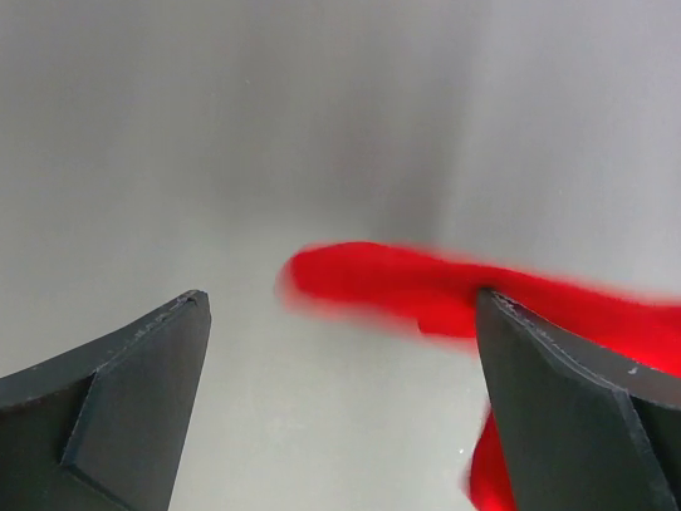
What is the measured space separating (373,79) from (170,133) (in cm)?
12.7

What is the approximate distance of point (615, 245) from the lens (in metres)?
0.42

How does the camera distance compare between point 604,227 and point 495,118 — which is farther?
point 604,227

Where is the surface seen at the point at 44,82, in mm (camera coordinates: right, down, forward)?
(-137, -80, 221)

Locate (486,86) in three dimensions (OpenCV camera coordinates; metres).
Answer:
(0.103, -0.119, 0.339)

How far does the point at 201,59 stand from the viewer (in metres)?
0.25

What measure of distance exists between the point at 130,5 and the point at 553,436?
25.4 centimetres

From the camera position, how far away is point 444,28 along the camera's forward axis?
31.8cm

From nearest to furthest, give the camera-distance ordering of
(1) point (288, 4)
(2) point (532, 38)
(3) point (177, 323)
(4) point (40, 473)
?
(4) point (40, 473), (3) point (177, 323), (1) point (288, 4), (2) point (532, 38)

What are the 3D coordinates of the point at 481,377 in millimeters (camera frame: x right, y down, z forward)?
(105, 90, 367)

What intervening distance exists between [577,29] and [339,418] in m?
0.34

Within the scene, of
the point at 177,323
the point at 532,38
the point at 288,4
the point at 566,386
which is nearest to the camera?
the point at 566,386

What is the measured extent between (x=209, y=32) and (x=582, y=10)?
0.29 m

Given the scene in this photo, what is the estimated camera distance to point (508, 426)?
122 millimetres

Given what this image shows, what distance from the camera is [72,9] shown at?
223mm

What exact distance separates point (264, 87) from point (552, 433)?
23.0 centimetres

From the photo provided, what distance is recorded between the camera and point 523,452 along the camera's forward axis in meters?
0.11

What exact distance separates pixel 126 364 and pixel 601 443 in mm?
84

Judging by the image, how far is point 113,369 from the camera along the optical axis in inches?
3.52

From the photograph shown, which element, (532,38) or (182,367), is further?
(532,38)

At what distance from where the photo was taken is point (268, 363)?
288mm

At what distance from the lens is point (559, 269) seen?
0.39m

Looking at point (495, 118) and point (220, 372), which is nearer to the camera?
point (220, 372)
